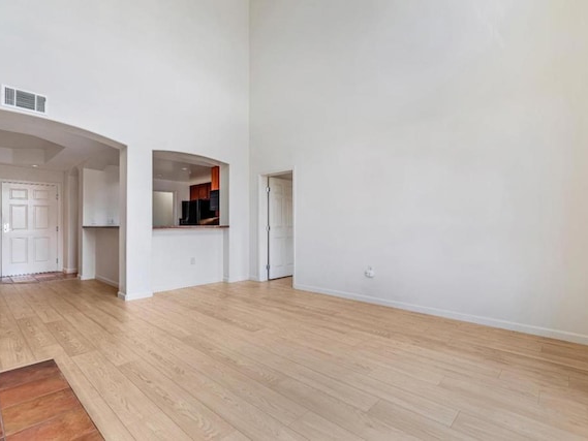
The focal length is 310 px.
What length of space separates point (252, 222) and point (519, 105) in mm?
4184

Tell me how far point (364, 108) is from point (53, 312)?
461cm

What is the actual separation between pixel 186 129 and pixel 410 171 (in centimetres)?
347

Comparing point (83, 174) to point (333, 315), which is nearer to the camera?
point (333, 315)

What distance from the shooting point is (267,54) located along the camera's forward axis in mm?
5394

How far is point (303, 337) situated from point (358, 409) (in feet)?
3.77

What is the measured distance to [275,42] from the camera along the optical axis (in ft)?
17.2

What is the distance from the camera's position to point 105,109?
4044 millimetres

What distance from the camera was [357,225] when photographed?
13.6 ft

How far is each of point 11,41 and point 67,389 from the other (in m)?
3.66

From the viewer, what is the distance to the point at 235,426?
5.24 ft

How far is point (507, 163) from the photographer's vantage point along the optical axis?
295 centimetres

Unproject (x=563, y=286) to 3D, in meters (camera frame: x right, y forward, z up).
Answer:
(2.45, 2.69, -0.60)

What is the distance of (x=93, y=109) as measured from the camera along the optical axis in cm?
394

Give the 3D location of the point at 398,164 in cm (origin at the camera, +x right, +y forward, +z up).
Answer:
(130, 373, 69)

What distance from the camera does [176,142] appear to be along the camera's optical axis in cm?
476

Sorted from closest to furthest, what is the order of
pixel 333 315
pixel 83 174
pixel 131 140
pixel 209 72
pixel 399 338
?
pixel 399 338, pixel 333 315, pixel 131 140, pixel 209 72, pixel 83 174

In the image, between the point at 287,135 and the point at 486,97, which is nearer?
the point at 486,97

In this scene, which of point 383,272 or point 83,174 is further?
point 83,174

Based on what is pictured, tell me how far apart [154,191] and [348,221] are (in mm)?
7653

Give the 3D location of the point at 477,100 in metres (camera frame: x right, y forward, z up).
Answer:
(1.93, 3.14, 1.26)

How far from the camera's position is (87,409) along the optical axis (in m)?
1.78

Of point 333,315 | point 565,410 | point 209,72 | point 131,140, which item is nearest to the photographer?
point 565,410
